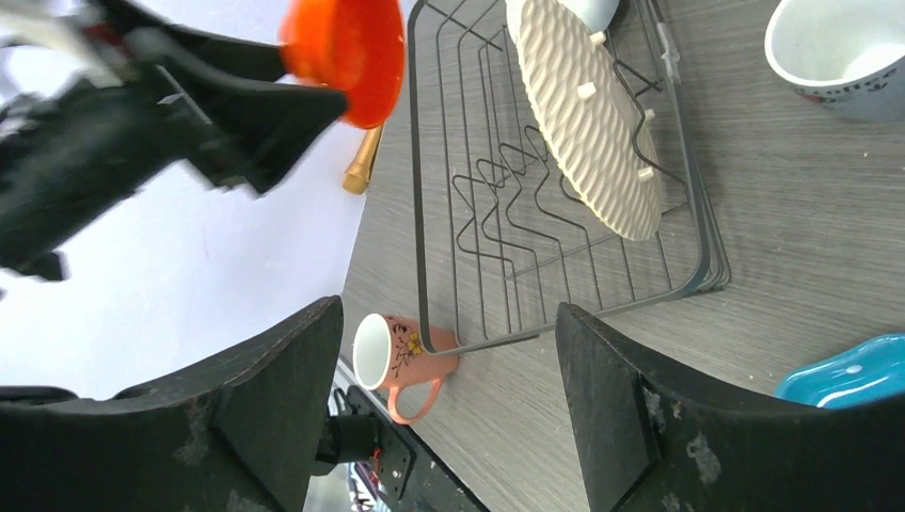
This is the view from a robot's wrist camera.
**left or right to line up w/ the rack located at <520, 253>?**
Right

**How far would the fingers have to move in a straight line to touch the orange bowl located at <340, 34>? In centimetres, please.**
~22.8 centimetres

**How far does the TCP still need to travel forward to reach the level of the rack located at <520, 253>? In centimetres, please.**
~23.4 centimetres

